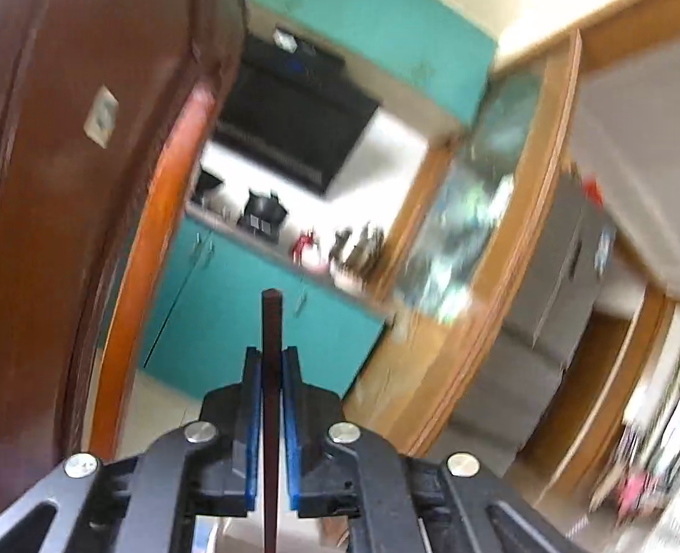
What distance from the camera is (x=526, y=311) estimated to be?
5.563ft

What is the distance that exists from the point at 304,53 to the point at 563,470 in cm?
449.6

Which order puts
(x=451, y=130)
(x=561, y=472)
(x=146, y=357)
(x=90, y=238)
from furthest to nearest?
(x=561, y=472)
(x=451, y=130)
(x=146, y=357)
(x=90, y=238)

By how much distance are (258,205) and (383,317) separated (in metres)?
0.779

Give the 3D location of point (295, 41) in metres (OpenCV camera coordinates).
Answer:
(-0.182, -1.201, 1.696)

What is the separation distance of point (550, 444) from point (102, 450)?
4.643 meters

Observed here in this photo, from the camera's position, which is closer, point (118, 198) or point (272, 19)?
point (118, 198)

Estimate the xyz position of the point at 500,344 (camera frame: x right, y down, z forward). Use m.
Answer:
(0.768, 0.320, 1.684)

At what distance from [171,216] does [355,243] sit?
1.700 metres

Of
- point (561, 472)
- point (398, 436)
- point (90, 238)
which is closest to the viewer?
point (90, 238)

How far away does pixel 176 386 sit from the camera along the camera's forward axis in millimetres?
1556

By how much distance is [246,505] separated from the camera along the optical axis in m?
0.068

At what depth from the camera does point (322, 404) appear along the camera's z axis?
0.097 metres

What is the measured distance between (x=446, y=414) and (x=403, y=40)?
5.559 ft

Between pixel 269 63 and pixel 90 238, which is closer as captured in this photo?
pixel 90 238

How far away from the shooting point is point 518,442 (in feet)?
5.895

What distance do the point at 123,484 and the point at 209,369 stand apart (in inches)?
64.34

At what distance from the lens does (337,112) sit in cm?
177.0

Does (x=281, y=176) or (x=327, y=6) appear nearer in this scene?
(x=327, y=6)

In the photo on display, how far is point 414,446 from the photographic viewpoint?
1087 mm

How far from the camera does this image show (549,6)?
1369 millimetres

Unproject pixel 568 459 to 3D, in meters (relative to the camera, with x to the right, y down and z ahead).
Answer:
(2.623, 1.982, 3.350)

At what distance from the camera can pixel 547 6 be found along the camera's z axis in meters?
1.381
